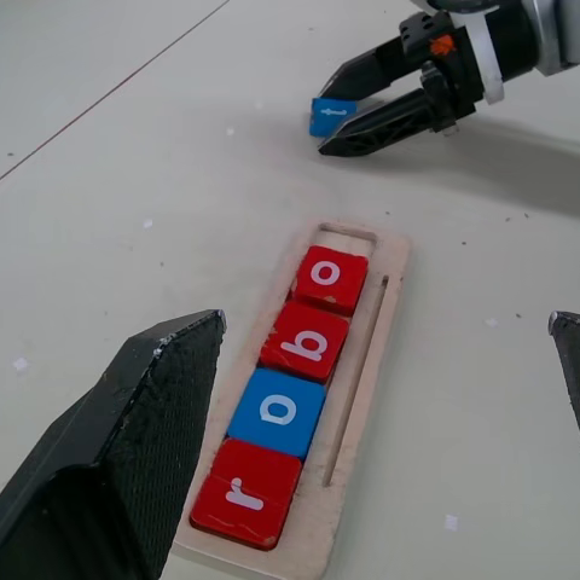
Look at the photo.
Which has less clearance from the photo's bottom edge, the red tile at (x=306, y=338) or the red block at (x=244, y=498)?
1: the red block
2: the red tile
Answer: 1
If the image is revealed gradually from the bottom up, which of the red block at (x=244, y=498) or the blue tile at (x=279, y=407) appears first?
1: the blue tile
2: the red block
Answer: 2
